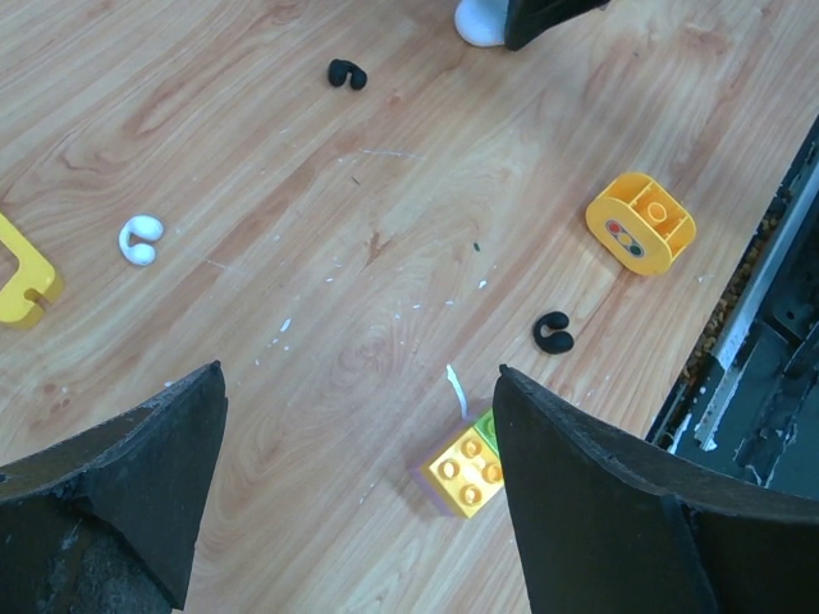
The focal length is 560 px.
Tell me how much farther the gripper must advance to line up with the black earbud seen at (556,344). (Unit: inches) 4.5 inches.
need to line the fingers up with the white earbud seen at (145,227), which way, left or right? Left.
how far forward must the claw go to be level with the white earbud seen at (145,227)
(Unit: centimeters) 14.6 centimeters.
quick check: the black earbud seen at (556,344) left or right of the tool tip Right.
